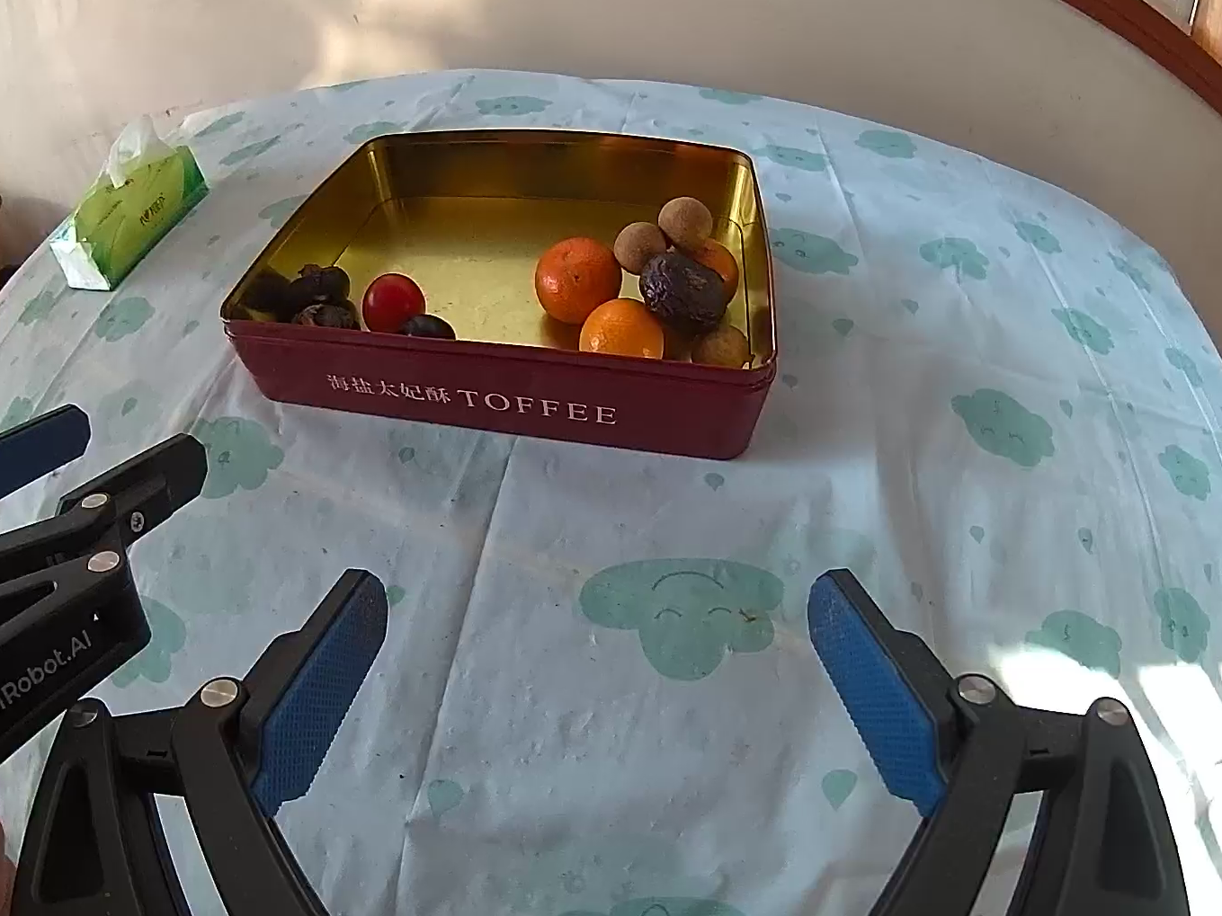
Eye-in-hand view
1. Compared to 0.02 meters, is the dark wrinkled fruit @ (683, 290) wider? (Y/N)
Y
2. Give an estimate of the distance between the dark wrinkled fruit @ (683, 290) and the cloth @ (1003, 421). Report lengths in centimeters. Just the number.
18.2
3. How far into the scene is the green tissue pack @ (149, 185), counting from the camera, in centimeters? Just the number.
30.7
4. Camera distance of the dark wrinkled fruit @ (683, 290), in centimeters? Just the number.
21.6
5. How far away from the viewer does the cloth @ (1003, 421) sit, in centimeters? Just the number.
22.9
